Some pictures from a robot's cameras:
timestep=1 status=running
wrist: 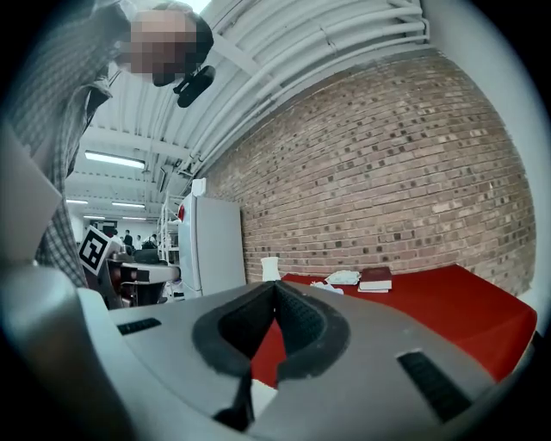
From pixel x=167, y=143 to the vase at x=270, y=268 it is 273.6 centimetres.
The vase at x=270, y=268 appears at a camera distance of 53.8 centimetres.
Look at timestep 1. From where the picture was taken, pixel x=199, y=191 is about 118.7 centimetres away.
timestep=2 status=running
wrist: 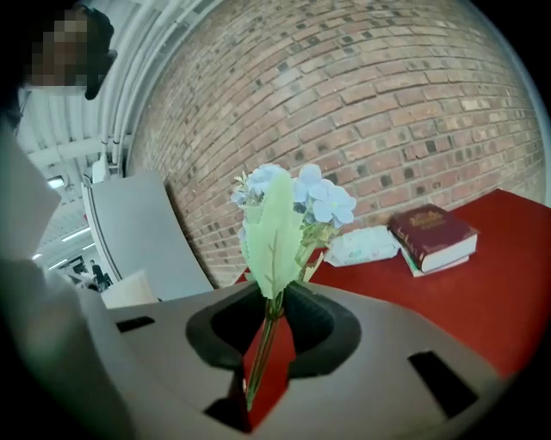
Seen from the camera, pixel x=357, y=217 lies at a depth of 40.7 centimetres.
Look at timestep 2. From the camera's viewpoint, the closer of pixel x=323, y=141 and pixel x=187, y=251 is pixel x=323, y=141.
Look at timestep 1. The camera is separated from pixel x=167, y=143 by 173.9 centimetres.
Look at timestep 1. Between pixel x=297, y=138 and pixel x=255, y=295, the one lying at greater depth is pixel x=297, y=138.
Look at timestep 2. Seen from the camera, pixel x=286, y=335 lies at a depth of 20.5 centimetres.
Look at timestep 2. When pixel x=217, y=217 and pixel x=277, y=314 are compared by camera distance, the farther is pixel x=217, y=217.
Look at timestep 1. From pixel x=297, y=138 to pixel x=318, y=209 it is 68.4 centimetres.
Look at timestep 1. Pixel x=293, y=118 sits 110.7 centimetres from the camera.
